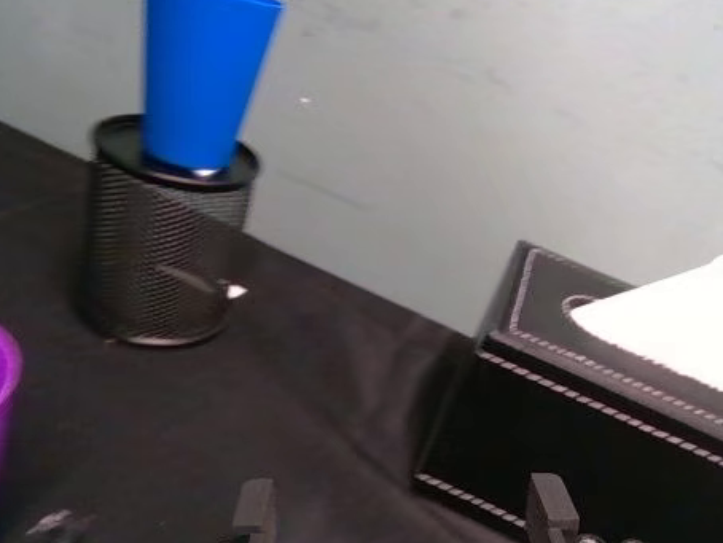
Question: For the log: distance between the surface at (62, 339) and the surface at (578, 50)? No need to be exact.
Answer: 51 centimetres.

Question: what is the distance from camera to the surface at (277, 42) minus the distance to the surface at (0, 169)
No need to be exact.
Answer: 25 centimetres.

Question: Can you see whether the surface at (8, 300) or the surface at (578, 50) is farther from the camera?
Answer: The surface at (578, 50).

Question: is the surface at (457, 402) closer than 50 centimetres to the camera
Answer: Yes.

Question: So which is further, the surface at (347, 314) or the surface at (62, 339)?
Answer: The surface at (347, 314).

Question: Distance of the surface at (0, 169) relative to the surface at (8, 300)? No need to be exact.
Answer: 17 centimetres.

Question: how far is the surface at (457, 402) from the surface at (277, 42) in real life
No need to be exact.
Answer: 55 centimetres.

